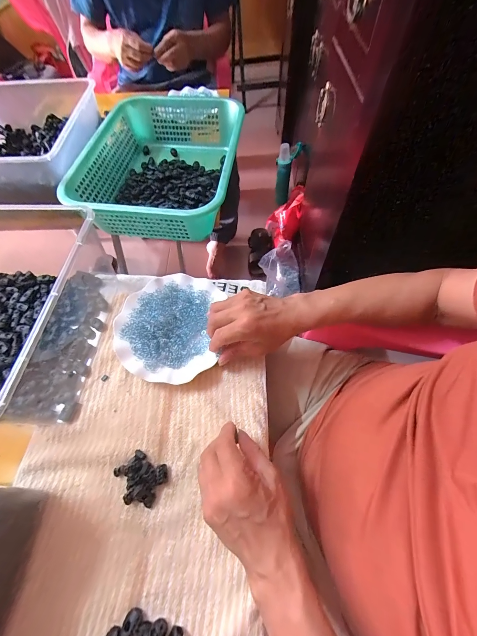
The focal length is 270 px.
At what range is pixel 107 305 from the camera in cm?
46.3

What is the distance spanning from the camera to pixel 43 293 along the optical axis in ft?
1.556

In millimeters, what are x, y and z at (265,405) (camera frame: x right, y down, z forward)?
(39, 123, 379)

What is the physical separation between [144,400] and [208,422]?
99mm

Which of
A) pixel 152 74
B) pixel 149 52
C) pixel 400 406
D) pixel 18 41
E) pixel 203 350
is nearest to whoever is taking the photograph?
pixel 400 406

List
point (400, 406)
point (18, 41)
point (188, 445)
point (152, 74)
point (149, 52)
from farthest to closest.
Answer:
point (18, 41) → point (152, 74) → point (149, 52) → point (188, 445) → point (400, 406)

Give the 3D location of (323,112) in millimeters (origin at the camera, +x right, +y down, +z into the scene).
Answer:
(209, -505, 662)

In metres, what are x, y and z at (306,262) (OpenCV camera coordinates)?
(0.249, -0.204, 0.985)

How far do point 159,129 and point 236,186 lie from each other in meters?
0.386

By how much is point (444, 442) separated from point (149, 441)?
0.328 meters

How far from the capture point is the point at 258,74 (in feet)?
6.359

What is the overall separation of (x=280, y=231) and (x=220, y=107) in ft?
1.550

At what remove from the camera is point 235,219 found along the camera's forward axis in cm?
106.4

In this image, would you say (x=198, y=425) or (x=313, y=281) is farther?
(x=313, y=281)

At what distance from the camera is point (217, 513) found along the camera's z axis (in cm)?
25.5

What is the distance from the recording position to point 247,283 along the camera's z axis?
479 mm

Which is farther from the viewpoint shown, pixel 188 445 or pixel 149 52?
pixel 149 52

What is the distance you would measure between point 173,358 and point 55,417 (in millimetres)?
179

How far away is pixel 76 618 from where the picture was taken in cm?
28.9

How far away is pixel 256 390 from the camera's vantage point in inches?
15.20

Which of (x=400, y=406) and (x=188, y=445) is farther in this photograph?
(x=188, y=445)

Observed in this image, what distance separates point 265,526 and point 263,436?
0.358ft

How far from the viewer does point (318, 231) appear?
1.017 metres
